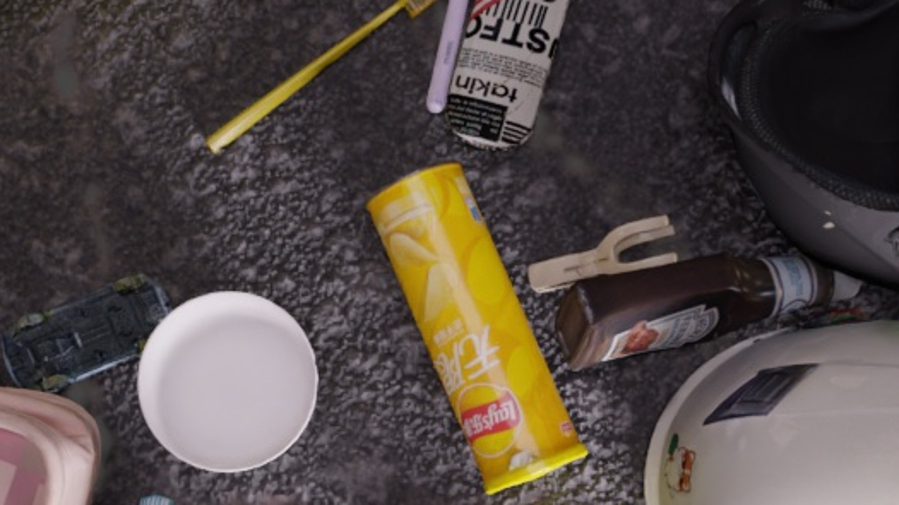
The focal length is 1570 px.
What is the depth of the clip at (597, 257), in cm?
103.5
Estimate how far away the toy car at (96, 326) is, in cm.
108.1
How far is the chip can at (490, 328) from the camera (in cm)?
103.7
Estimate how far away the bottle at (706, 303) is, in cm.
101.9
